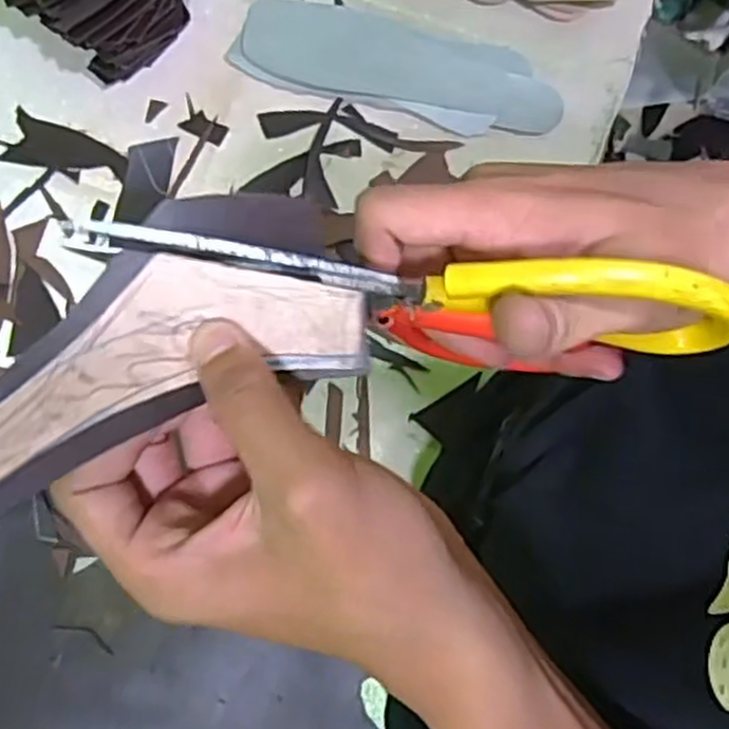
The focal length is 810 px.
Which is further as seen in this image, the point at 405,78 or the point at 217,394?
the point at 405,78

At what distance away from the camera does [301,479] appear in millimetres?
212

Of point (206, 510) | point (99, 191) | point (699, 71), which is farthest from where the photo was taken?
point (699, 71)

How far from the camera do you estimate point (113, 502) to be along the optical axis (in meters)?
0.239

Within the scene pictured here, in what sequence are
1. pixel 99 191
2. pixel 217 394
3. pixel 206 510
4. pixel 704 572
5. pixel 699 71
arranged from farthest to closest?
pixel 699 71
pixel 99 191
pixel 704 572
pixel 206 510
pixel 217 394

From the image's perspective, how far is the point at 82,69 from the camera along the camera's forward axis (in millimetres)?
697

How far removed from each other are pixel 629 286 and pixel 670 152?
1.419m

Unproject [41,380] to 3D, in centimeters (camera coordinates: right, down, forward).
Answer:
(-9.1, 0.5, 22.1)

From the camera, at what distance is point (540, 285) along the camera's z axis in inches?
9.42

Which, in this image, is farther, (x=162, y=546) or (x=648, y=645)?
(x=648, y=645)

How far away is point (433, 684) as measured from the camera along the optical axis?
0.780 ft

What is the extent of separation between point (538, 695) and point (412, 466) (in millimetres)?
400

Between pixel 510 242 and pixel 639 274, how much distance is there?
4.5 cm

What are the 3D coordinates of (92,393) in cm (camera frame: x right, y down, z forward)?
(-7.9, 0.8, 22.7)

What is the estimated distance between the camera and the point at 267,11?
72.8cm

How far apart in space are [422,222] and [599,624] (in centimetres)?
17.4

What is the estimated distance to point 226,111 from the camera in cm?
70.5

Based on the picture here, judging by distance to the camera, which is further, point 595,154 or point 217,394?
point 595,154

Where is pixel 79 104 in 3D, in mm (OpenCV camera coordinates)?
(-256, -234, 687)

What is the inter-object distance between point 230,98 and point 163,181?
10.0cm

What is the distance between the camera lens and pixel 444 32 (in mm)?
744

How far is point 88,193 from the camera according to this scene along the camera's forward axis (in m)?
0.674

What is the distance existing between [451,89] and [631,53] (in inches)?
6.82
